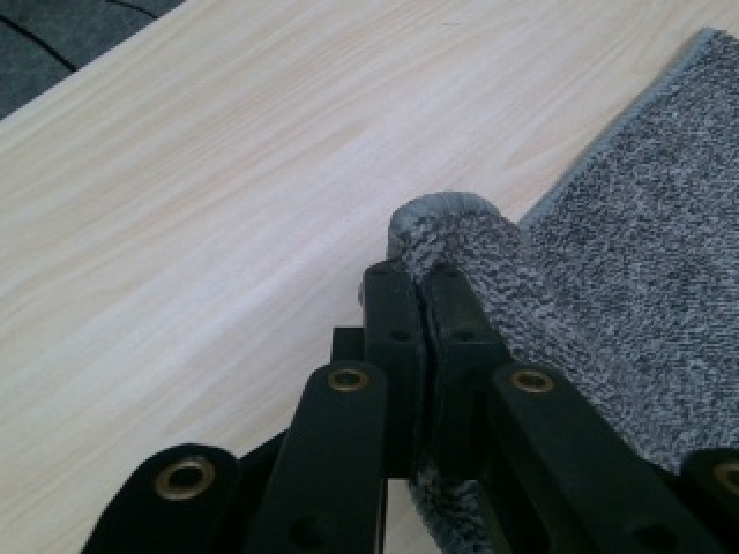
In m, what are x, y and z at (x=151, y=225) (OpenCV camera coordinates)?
(-0.098, -0.023, 0.224)

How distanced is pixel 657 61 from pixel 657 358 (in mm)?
134

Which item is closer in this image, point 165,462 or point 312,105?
point 165,462

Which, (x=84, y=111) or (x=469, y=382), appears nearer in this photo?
(x=469, y=382)

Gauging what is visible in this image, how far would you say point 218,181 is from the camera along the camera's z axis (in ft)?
0.745

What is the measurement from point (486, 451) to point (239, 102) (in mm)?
207

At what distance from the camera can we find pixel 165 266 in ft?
0.718

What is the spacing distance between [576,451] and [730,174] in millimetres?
197

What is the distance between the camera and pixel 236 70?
0.242 m

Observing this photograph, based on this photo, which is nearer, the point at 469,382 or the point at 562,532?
the point at 562,532

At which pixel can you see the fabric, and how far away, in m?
[456, 238], 0.132 m

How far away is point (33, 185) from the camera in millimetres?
235

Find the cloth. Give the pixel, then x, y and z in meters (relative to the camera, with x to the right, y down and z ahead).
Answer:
(617, 301), at (0.096, 0.009, 0.194)

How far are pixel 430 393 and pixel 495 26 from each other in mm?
206

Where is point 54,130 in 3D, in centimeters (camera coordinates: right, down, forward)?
(-15.4, -7.2, 24.2)

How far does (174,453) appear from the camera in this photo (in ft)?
0.204

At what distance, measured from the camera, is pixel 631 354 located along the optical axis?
0.189m

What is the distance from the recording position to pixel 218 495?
56 mm

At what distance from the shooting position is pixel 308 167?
22.5cm
